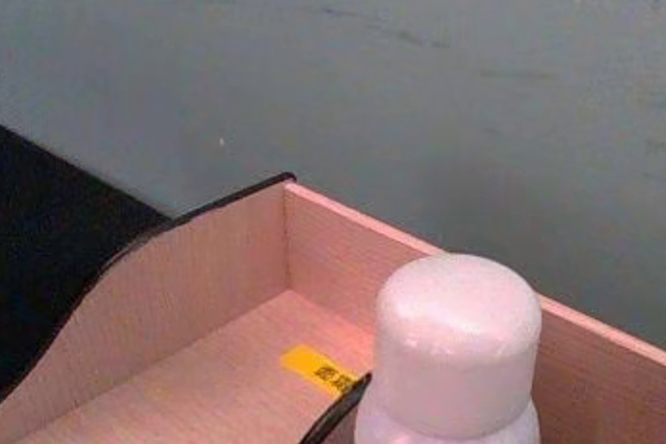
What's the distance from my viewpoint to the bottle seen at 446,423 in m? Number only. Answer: 0.157
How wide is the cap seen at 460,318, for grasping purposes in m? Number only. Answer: 0.033
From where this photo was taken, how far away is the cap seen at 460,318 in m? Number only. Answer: 0.150
